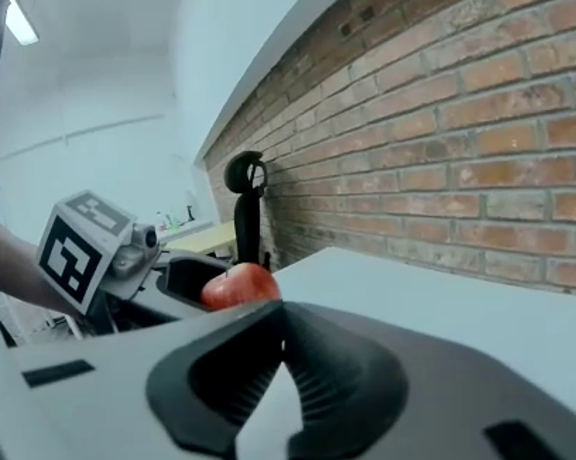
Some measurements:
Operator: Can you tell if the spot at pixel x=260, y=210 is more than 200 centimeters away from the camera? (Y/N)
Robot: N.
